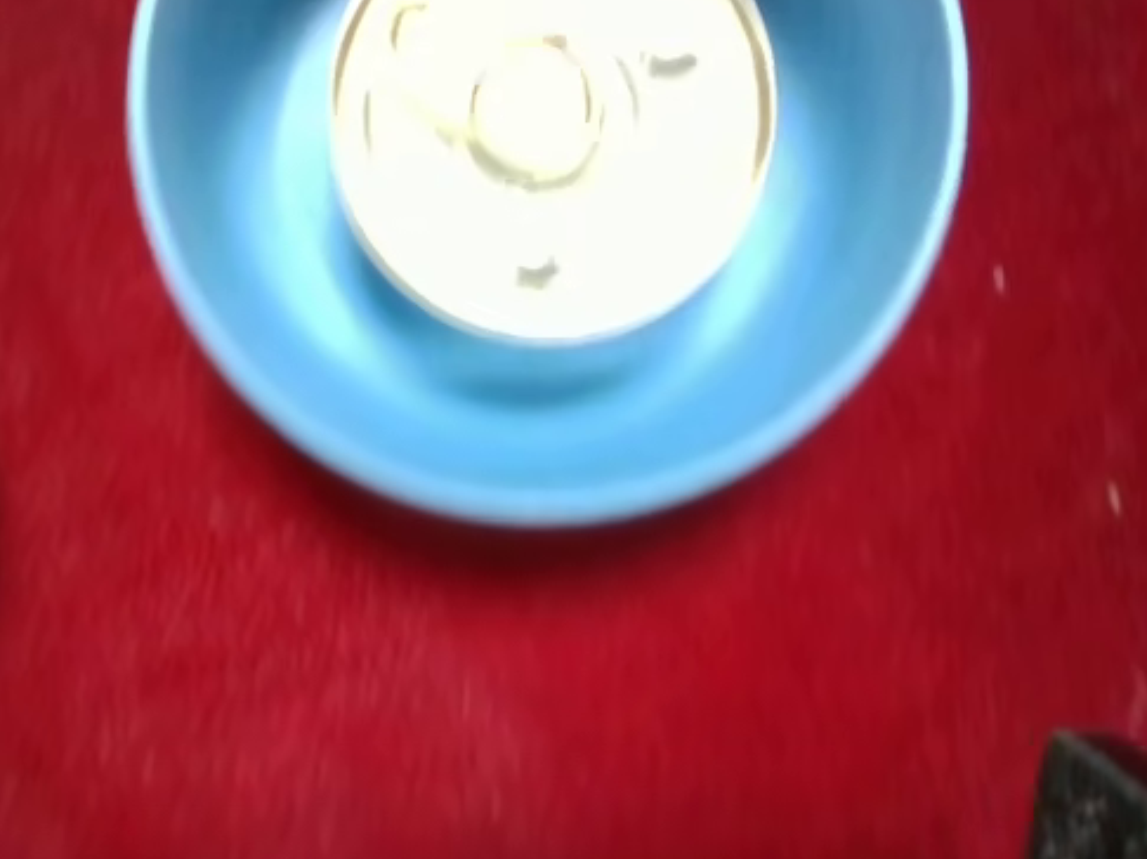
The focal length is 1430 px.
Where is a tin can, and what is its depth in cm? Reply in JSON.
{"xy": [553, 86], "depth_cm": 20.2}
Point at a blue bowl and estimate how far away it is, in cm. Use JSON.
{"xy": [459, 423], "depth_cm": 23.9}
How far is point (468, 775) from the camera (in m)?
0.27
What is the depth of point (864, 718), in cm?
26.5
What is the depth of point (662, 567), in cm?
26.0
